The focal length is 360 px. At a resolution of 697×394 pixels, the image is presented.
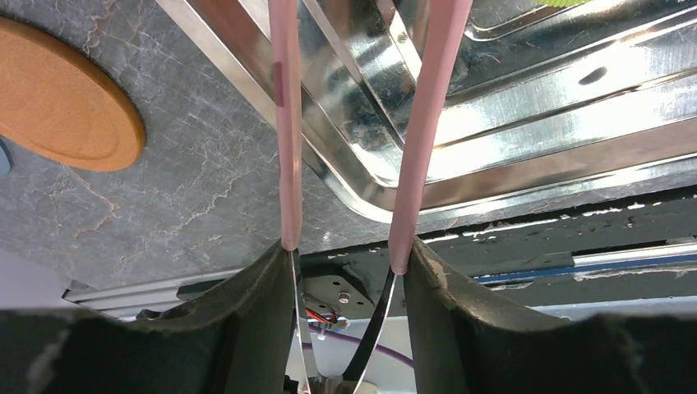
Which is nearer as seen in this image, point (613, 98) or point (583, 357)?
point (583, 357)

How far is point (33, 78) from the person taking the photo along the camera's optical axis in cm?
16.0

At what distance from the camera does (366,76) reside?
144mm

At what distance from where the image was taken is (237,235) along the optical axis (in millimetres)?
265

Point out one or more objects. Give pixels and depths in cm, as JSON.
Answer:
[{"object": "round cork mat", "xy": [57, 107], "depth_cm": 17.2}, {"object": "steel tray", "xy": [493, 123], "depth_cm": 15.4}]

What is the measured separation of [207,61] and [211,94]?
0.02 m

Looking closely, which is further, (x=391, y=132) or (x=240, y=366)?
(x=391, y=132)

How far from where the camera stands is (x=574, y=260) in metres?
0.23

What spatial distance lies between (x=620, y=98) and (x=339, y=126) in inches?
4.53

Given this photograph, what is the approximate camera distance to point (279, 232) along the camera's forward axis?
0.25 m

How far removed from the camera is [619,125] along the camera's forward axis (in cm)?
14.6

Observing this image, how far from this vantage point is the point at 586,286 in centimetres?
24.8

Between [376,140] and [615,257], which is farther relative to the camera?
[615,257]

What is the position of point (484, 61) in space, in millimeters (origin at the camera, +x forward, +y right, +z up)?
(132, 49, 51)

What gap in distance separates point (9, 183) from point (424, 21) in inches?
11.75

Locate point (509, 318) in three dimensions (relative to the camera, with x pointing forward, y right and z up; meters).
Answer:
(0.065, 0.029, -0.022)

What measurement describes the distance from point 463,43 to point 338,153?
7.5 cm

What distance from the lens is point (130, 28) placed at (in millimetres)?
140
